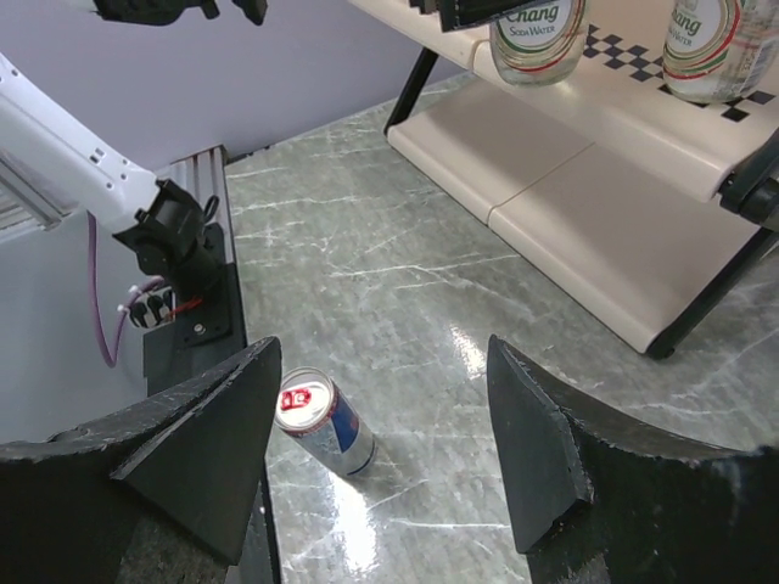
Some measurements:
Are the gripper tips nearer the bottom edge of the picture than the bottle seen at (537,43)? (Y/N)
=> Y
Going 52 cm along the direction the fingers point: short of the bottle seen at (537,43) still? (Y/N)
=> N
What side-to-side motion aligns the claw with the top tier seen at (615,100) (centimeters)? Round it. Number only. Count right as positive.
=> 16
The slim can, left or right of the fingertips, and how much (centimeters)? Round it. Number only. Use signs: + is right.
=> -6
